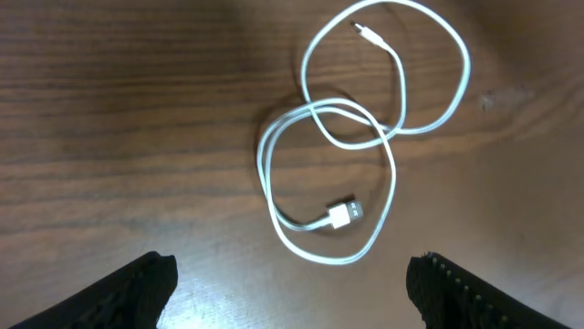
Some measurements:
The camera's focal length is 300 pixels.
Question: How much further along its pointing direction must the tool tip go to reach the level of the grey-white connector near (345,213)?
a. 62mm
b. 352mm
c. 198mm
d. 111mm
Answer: d

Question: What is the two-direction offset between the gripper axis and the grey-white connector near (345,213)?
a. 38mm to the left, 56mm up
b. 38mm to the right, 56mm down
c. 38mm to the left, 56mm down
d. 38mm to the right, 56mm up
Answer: b

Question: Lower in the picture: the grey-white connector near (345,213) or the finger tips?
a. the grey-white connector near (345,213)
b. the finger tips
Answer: b

